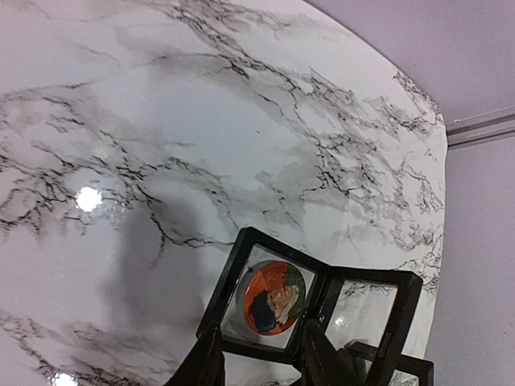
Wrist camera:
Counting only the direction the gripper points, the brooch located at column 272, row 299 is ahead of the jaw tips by 4.0 cm.
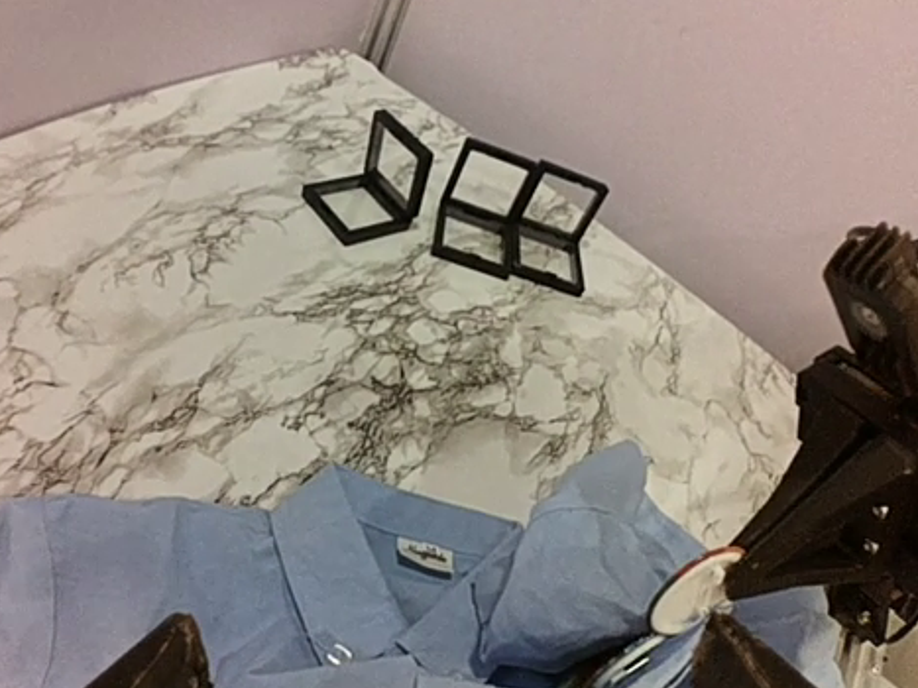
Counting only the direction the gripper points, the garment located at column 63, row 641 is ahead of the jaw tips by 9.4 cm.
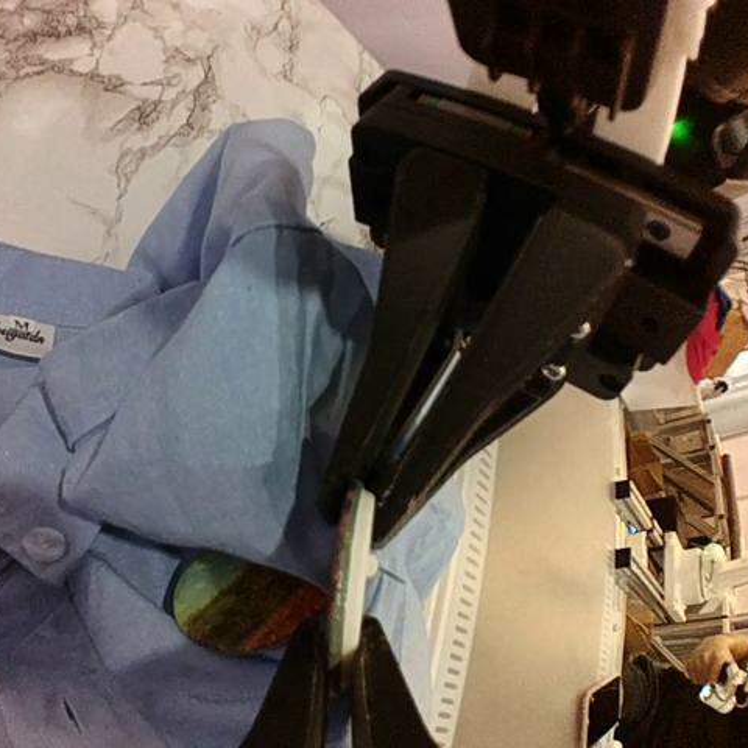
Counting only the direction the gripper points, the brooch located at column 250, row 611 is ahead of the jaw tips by 1.1 cm.
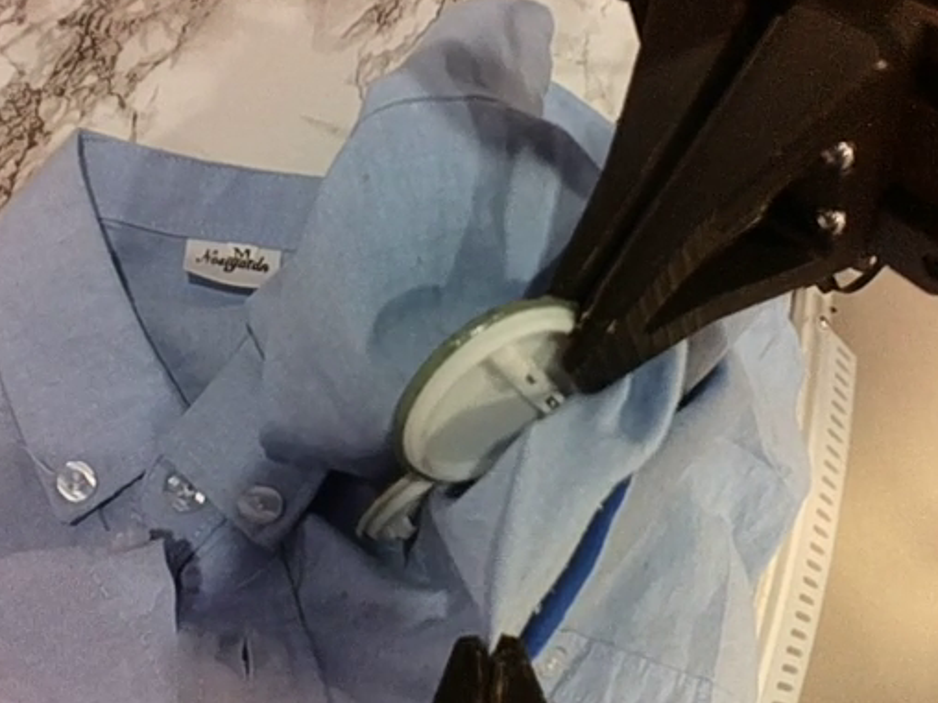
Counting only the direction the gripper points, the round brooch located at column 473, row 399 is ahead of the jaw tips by 2.8 cm.
